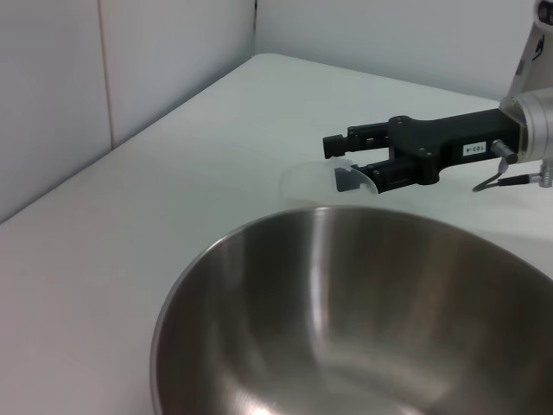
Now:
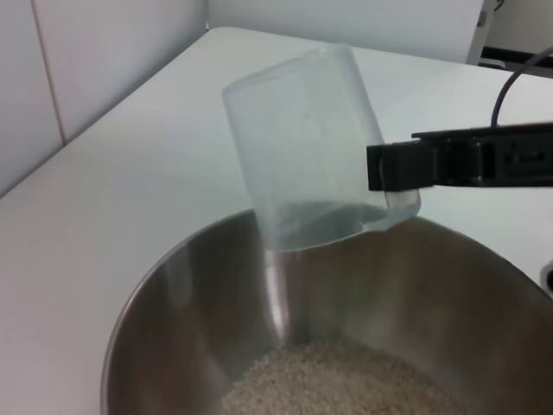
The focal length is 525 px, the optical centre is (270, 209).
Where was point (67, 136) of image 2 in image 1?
[116, 140]
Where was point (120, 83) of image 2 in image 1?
[169, 96]
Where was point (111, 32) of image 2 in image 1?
[166, 46]
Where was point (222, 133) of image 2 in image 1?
[264, 149]
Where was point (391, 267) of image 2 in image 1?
[432, 280]
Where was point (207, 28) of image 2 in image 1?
[253, 53]
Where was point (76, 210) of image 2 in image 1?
[121, 208]
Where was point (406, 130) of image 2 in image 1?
hidden
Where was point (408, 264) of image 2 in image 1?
[449, 279]
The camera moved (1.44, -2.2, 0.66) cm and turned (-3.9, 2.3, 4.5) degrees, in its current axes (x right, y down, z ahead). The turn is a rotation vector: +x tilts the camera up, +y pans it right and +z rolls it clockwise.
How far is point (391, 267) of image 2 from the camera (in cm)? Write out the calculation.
In image 1: (432, 280)
Lens distortion: small
With the camera's turn undone = (432, 280) rotated by (3.9, -2.3, -4.5) degrees = (412, 231)
Shift in y = 231 - 267 = -36 px
Pixels from centre = 231 - 209 = 22 px
Depth = (focal length * move down - pixels from centre * move ahead) / shift = (525 * (-2.2) - 22 * 0.66) / (-36) = (-1155 - 14.52) / (-36) = -1169.52 / (-36) = 32.5 cm
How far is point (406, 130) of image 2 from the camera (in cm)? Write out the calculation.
In image 1: hidden, so can't triangulate
Depth by eye ~ 56.5 cm
